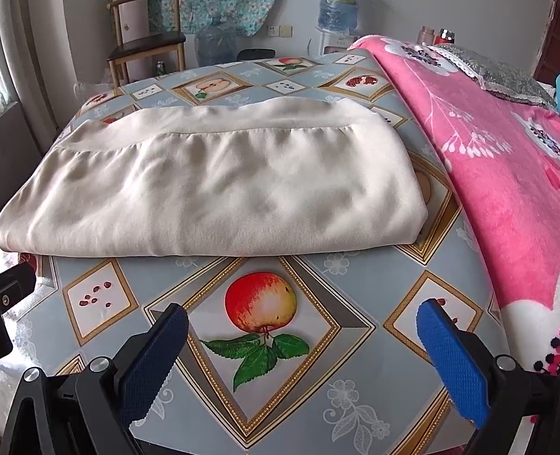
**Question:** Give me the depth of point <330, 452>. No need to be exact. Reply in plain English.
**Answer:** Estimated at 144 millimetres.

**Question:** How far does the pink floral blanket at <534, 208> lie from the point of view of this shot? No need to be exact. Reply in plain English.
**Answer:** The camera is 246 millimetres from the pink floral blanket at <534, 208>.

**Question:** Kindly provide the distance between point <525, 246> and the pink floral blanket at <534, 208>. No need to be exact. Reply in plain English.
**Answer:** About 70 millimetres apart.

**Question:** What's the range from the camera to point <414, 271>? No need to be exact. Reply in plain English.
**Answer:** About 229 millimetres from the camera.

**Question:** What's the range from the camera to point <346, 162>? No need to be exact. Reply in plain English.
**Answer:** Roughly 302 millimetres.

